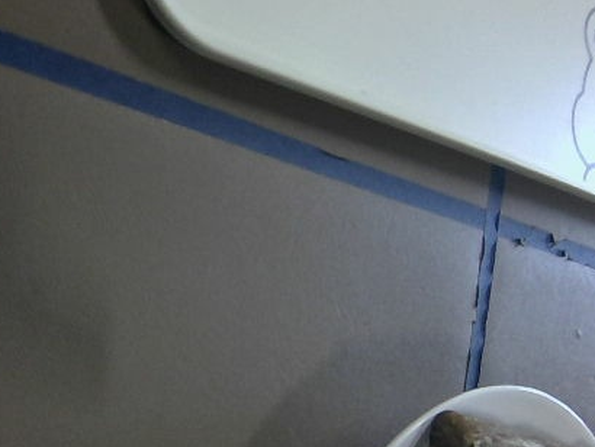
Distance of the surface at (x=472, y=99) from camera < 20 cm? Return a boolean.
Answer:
False
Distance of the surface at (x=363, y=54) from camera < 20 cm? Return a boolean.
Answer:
False
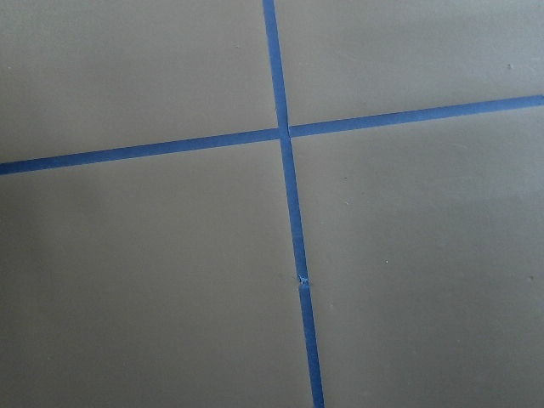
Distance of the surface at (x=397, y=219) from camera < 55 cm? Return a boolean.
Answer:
True
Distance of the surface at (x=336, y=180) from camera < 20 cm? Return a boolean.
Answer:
False
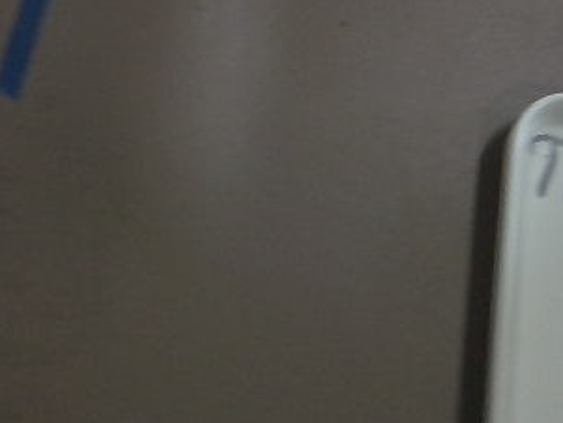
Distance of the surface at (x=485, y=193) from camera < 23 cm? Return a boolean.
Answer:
False
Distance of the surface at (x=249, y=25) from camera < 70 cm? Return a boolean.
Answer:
True
